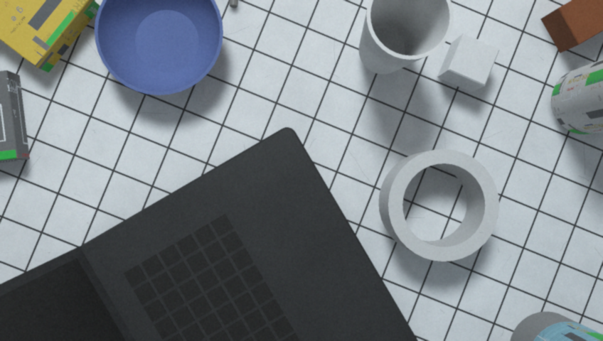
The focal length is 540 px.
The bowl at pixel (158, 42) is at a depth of 20.8 in.
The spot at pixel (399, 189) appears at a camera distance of 19.3 in.
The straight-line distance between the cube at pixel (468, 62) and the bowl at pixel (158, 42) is 11.7 in.
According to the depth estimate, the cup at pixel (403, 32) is 20.8 in from the camera.
